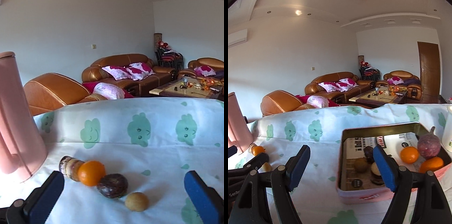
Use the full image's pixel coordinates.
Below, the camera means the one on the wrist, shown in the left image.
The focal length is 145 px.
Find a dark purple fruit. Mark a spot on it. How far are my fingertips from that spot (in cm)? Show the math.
Where the fingertips would meet: pixel (123, 168), depth ≈ 13.1 cm
Dark purple fruit: pixel (112, 185), depth ≈ 16.5 cm
Forward = object depth - fingertip depth = 16.5 - 13.1 = 3.4 cm
Right of the fingertips ≈ -1.3 cm
Down from the fingertips ≈ 3.1 cm
Total distance = √(forward² + right² + down²) = √(3.4² + (-1.3)² + 3.1²) = 4.8 cm
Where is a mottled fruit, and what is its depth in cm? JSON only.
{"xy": [68, 166], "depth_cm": 18.9}
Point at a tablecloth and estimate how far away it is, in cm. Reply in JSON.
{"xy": [163, 158], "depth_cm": 22.8}
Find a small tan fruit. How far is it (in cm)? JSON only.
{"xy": [136, 201], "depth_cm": 14.7}
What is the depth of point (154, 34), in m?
3.750
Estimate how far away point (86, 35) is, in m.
2.183
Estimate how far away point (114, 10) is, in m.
2.426
